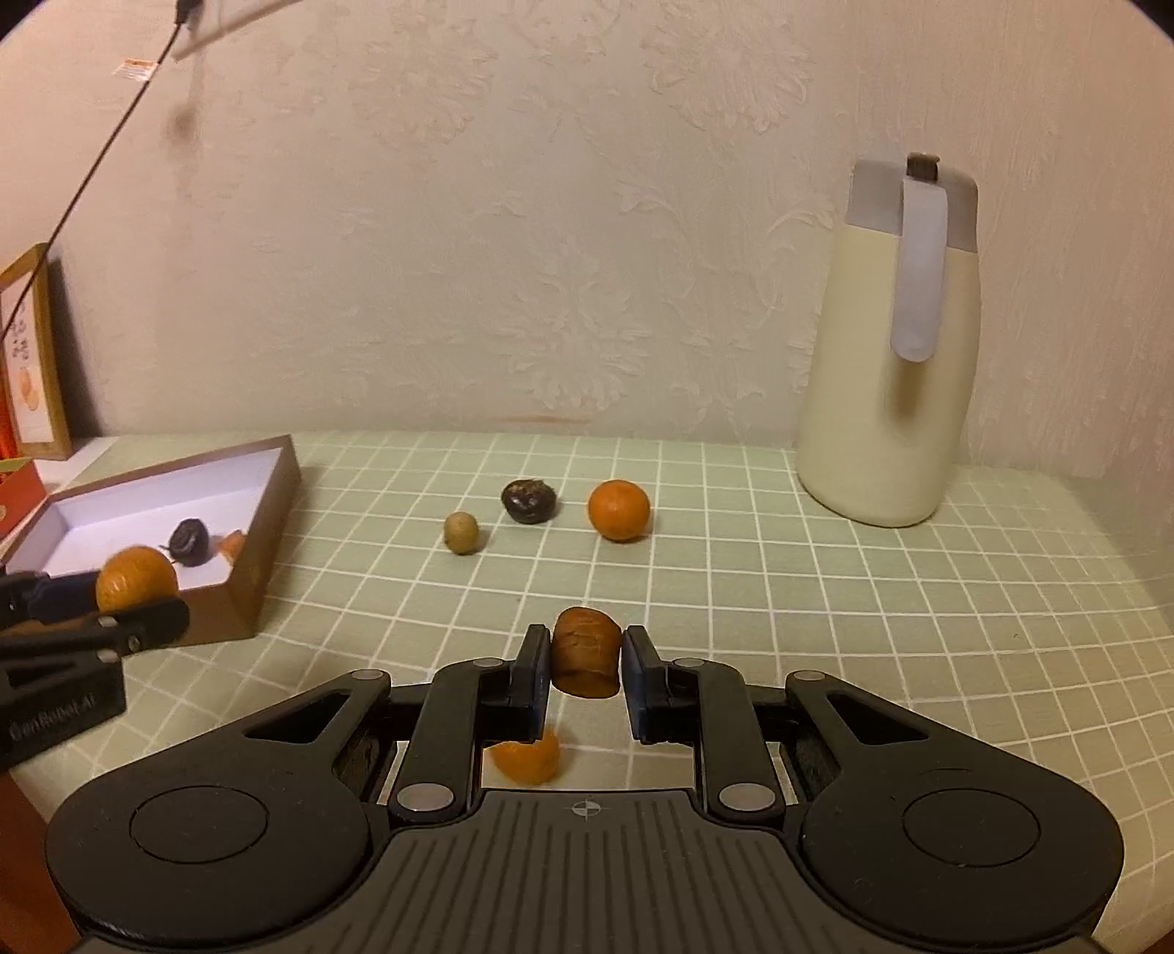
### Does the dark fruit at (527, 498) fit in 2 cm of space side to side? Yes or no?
No.

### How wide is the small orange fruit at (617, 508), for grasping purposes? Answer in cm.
4.2

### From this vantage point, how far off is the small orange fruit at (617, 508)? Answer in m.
0.369

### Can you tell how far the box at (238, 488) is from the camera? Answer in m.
0.456

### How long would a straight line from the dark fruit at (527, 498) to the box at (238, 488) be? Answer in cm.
29.9

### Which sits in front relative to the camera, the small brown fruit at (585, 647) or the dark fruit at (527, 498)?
small brown fruit

